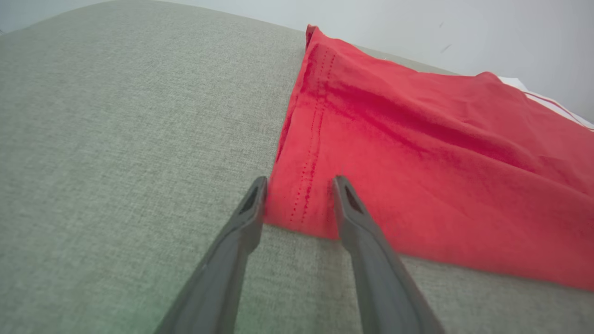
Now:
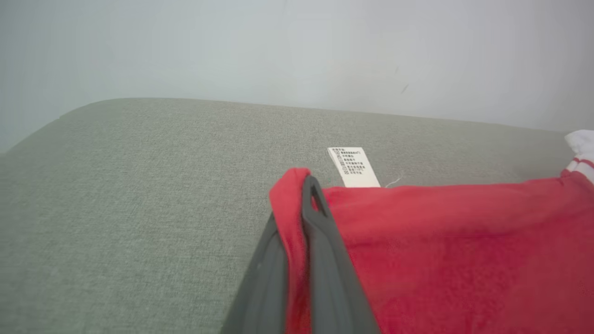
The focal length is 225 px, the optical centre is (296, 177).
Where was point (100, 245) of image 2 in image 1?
[107, 90]
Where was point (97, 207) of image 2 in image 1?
[110, 63]
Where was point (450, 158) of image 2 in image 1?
hidden
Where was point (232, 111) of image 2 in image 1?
[261, 23]
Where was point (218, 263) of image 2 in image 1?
[223, 124]
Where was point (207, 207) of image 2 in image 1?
[220, 81]
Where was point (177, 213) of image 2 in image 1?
[190, 80]
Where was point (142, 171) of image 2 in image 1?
[160, 46]
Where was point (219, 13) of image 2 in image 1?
out of view
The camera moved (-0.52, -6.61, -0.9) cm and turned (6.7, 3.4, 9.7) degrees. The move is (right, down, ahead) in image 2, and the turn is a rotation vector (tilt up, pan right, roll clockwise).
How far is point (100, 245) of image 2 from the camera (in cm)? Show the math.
Same point in image 1: (107, 90)
Lens distortion: too large to triangulate
Estimated depth ≈ 15.0 cm
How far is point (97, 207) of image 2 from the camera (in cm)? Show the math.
Same point in image 1: (110, 63)
Lens distortion: too large to triangulate
Estimated depth ≈ 17.2 cm
